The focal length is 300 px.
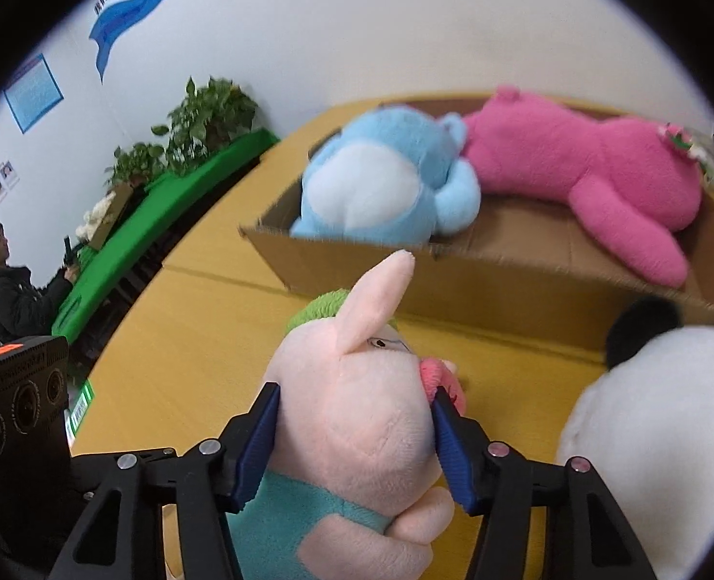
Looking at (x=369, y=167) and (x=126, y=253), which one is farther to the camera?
(x=126, y=253)

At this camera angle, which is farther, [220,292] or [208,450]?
[220,292]

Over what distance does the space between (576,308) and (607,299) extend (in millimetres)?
22

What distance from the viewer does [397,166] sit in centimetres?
22.4

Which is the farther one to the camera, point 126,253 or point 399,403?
point 126,253

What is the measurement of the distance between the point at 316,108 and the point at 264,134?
11.65 inches

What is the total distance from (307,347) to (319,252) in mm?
120

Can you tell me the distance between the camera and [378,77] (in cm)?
76.2

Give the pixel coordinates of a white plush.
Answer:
(650, 435)

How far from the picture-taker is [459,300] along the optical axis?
188mm

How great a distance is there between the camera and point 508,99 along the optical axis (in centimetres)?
23.4

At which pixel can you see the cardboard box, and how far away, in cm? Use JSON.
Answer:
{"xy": [496, 275], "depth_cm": 15.3}

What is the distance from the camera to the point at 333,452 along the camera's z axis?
0.263 feet

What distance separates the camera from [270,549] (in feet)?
0.204

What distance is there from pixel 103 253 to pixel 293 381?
132.0cm

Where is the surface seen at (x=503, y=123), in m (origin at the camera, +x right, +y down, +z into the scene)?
(0.142, -0.165, 0.233)

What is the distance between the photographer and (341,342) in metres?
0.097

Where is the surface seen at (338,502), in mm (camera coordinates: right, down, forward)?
(-6, 66, 76)

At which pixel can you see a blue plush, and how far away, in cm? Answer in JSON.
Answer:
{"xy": [380, 184], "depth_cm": 22.0}

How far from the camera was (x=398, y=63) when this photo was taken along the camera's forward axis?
2.276 feet

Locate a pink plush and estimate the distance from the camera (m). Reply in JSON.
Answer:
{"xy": [592, 179], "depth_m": 0.195}
